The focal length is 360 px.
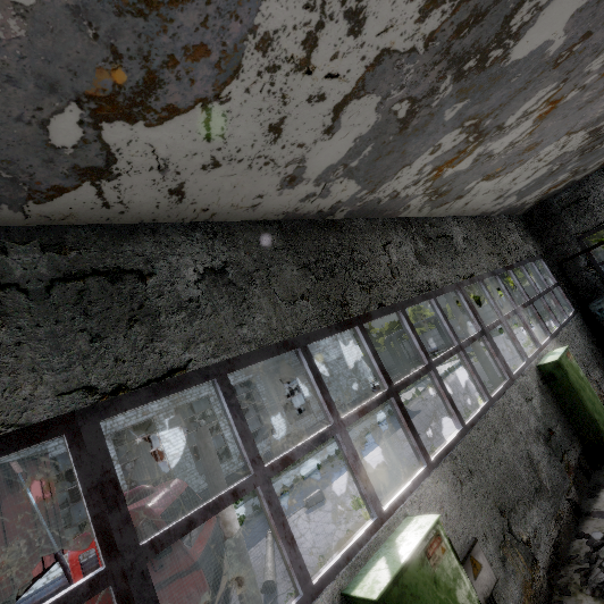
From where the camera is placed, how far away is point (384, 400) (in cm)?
531

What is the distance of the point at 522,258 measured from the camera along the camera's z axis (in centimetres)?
1244

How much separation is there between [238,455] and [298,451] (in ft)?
86.4

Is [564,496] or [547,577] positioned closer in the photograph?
[547,577]

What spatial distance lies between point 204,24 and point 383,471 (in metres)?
15.8

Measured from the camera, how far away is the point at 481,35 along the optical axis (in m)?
3.79

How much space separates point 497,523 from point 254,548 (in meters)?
10.4

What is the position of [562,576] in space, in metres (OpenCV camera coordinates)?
(4.20, 4.43, 5.86)

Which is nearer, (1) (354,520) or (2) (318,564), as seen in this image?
(2) (318,564)

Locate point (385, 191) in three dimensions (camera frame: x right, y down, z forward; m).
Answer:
(1.46, -1.94, 6.44)

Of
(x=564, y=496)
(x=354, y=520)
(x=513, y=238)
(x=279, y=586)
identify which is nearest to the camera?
(x=564, y=496)

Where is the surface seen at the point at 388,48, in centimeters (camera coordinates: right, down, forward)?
(79, -232, 337)

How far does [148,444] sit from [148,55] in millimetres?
45601

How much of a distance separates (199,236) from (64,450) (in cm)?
2364

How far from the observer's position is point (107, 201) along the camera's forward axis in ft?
11.7

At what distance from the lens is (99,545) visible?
271 cm

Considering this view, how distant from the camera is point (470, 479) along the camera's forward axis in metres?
5.62

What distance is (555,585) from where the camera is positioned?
5.73 m

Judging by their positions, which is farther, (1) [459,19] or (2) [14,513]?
(2) [14,513]

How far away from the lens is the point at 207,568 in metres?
7.46

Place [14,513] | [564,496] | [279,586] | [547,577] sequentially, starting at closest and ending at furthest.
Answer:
[547,577]
[564,496]
[14,513]
[279,586]

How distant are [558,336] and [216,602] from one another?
11.4 meters

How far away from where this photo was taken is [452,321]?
5163 cm
